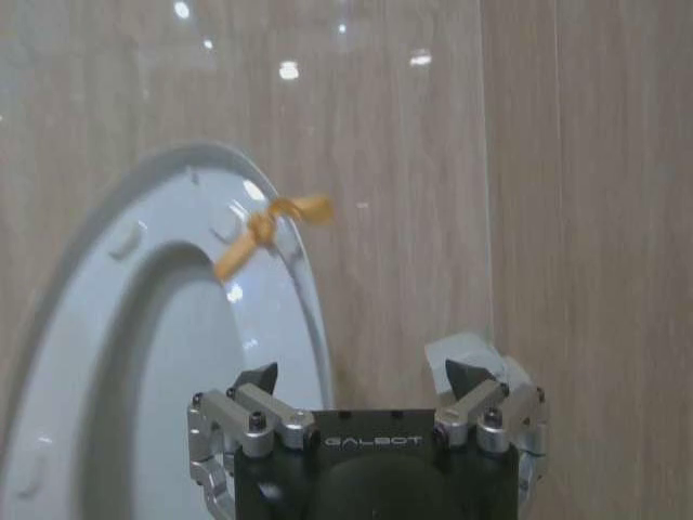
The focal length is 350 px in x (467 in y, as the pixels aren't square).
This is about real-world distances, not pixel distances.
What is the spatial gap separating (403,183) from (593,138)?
1.127 feet

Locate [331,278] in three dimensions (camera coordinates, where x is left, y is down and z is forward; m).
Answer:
(0.031, 0.017, 0.690)

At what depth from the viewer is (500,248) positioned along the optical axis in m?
0.628

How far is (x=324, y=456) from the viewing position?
0.404ft

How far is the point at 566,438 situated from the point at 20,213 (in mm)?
1019

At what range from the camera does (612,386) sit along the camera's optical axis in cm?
35.8

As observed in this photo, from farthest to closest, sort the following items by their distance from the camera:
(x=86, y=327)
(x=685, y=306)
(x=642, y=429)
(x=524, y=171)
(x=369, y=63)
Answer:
1. (x=369, y=63)
2. (x=524, y=171)
3. (x=86, y=327)
4. (x=642, y=429)
5. (x=685, y=306)

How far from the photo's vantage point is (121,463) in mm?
416

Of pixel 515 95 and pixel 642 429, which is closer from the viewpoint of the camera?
pixel 642 429

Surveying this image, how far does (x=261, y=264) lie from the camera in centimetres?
38.4

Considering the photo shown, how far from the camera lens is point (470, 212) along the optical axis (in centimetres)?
66.6

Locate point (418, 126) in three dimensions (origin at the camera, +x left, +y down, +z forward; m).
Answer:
(-0.135, -0.201, 0.662)

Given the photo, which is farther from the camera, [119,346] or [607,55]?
[119,346]

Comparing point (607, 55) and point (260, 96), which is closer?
point (607, 55)

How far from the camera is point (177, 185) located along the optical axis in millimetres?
429

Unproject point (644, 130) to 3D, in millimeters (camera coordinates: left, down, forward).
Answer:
(-260, -90, 301)

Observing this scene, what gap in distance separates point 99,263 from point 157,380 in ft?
0.408

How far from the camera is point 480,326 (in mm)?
677

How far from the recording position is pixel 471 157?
660 mm

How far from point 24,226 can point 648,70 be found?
1.009 metres

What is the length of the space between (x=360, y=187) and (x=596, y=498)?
49.6cm

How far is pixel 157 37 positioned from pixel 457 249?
65.8cm

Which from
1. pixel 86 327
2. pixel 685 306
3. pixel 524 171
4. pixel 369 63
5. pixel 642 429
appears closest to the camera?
pixel 685 306
